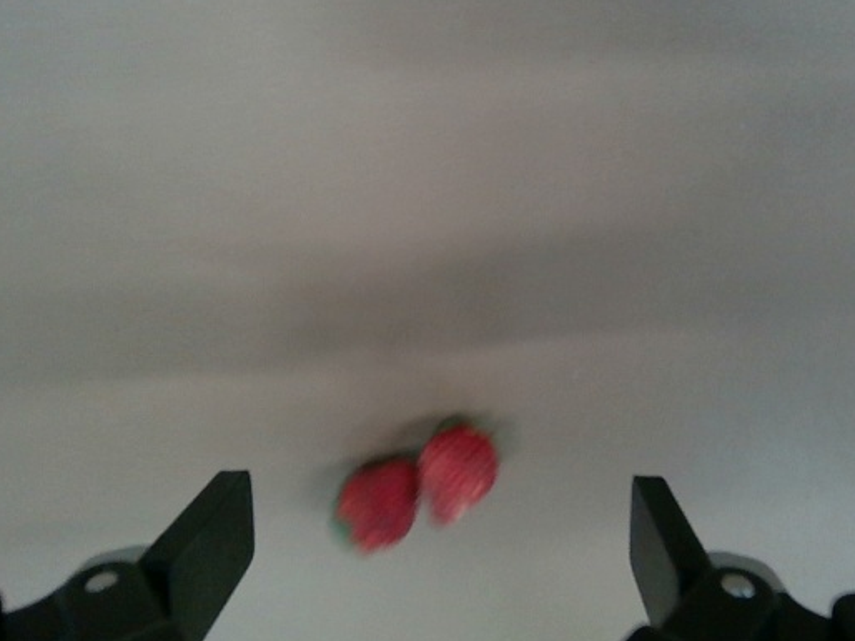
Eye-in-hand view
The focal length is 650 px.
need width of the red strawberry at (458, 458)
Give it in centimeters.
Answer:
about 3.1 cm
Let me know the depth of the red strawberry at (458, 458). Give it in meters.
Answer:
about 0.237 m
